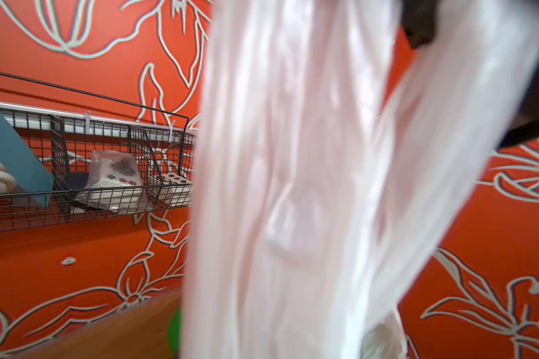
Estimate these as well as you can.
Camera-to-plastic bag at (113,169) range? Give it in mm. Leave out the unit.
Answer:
332
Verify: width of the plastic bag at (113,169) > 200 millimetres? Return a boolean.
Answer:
false
